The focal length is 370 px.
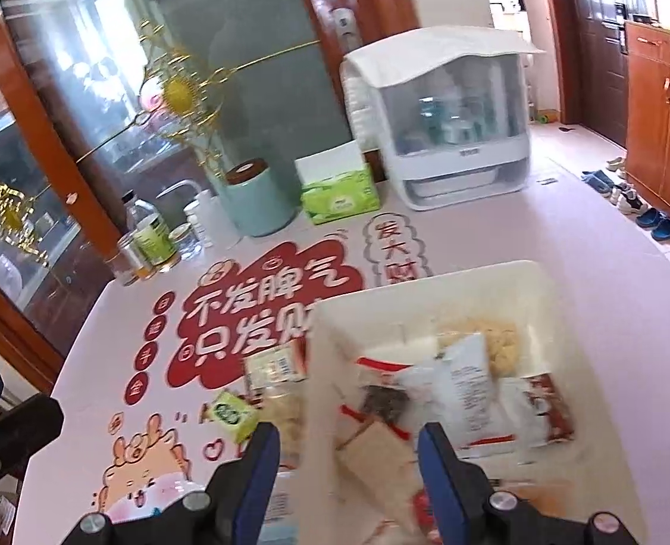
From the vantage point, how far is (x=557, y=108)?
252.5 centimetres

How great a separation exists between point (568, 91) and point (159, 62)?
3108 millimetres

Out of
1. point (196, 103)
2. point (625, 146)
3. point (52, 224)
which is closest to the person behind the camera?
point (196, 103)

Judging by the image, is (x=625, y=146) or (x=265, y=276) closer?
(x=265, y=276)

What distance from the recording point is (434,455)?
92 millimetres

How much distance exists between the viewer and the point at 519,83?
18.31 inches

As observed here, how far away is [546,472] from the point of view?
0.242 m

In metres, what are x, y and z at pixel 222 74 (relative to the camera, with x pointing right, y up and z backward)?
(-0.219, 0.399, -0.619)

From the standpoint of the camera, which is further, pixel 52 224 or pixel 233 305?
pixel 52 224

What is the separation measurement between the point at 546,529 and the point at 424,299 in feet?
1.025

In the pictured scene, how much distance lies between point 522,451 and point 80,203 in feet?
3.136

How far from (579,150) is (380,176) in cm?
227.4

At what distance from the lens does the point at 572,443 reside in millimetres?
248

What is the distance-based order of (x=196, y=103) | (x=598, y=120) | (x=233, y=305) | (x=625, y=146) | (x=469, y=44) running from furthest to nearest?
(x=598, y=120) > (x=625, y=146) > (x=196, y=103) > (x=233, y=305) > (x=469, y=44)

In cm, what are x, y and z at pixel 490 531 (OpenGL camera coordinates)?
(3.5, -5.6, -6.0)

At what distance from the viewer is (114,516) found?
0.324m

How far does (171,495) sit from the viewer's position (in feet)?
1.092

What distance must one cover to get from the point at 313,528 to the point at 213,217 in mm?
607

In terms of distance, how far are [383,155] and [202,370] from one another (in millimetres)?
460

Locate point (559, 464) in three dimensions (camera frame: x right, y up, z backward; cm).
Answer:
(20.0, -16.1, -24.2)

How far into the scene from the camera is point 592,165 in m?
1.905

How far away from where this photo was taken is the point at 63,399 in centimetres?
54.0

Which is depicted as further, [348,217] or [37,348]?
[37,348]
